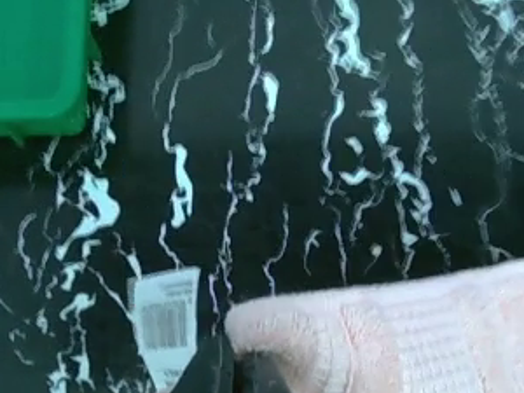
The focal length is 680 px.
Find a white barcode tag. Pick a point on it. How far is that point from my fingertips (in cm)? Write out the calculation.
Where the fingertips would meet: at (241, 357), depth ≈ 14.9 cm
White barcode tag: at (165, 297), depth ≈ 41.1 cm
Ahead = object depth − fingertip depth = 41.1 − 14.9 = 26.2 cm
Right of the fingertips ≈ -5.0 cm
Down from the fingertips ≈ -0.2 cm
Distance = √(ahead² + right² + down²) = √(26.2² + (-5.0)² + (-0.2)²) = 26.7 cm
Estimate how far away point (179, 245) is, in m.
0.42
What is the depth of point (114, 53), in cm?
44.5
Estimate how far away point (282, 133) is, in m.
0.43
